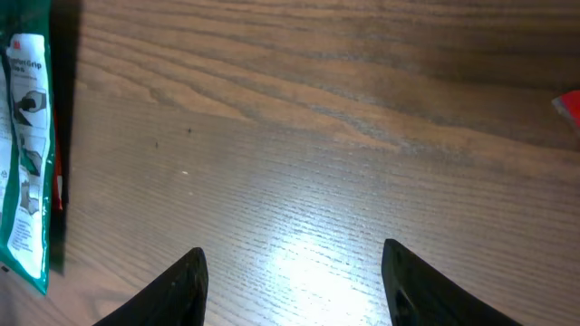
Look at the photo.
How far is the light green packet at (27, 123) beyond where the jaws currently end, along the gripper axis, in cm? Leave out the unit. 20.2
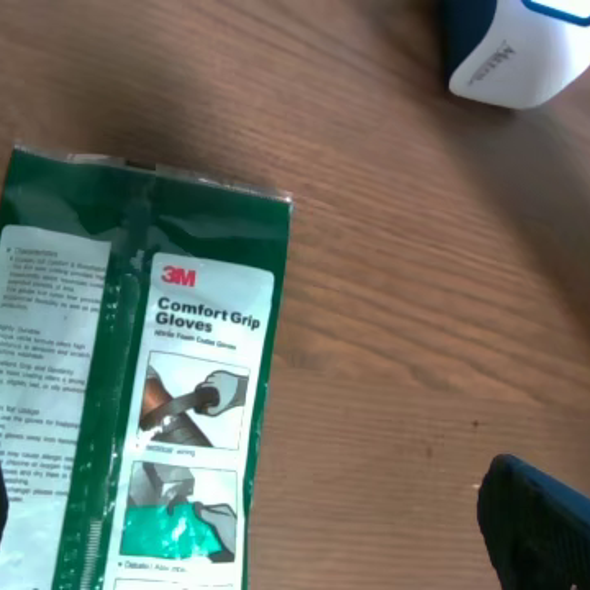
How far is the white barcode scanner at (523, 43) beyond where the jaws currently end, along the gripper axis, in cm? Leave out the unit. 29.2
